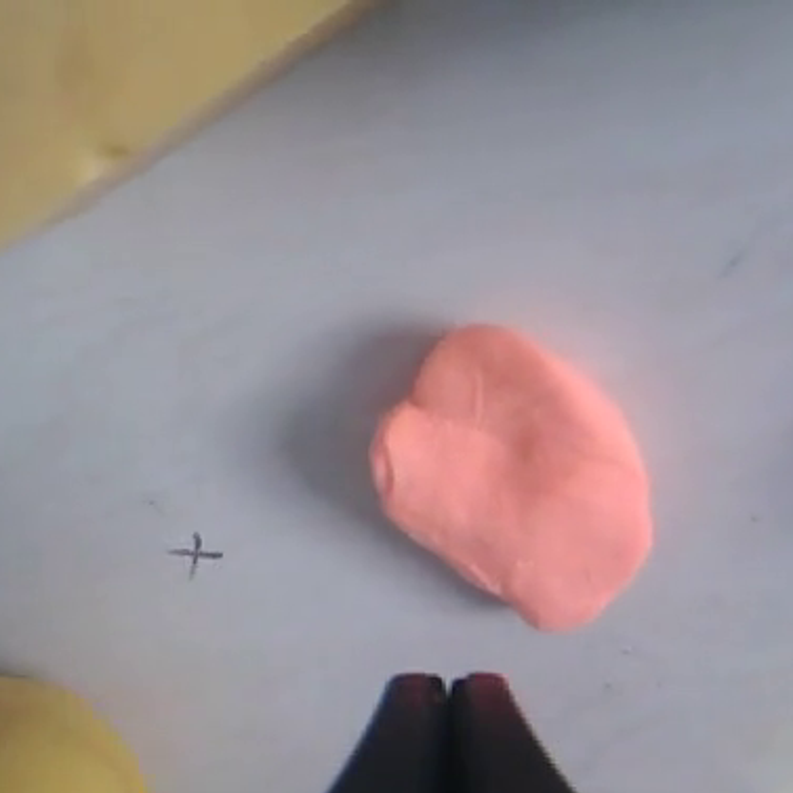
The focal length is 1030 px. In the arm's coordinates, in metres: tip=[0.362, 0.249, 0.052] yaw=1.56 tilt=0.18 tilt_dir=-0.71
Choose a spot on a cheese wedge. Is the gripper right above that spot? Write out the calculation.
Cheese wedge: pixel (17, 106)
Going straight down, the gripper lands at: (483, 515)
Offset right in the picture ≈ -0.063 m
Offset up in the picture ≈ 0.061 m
Picture right, in the arm's axes = (cos(yaw), sin(yaw)) = (cos(1.56), sin(1.56)) = (0.011, 1.000)
Picture up, in the arm's axes = (-sin(yaw), cos(yaw)) = (-1.000, 0.011)
Move = offset right · picture right + offset up · picture up = -0.063 · (0.011, 1.000) + 0.061 · (-1.000, 0.011) = (-0.062, -0.062) m
Goal = tip + move = (0.362, 0.249) + (-0.062, -0.062) = (0.300, 0.187) m
Length of the move = √((-0.062)² + (-0.062)²) = 0.088 m
Lined up (within 0.02 m)? 0.088 ≥ 0.02, so no
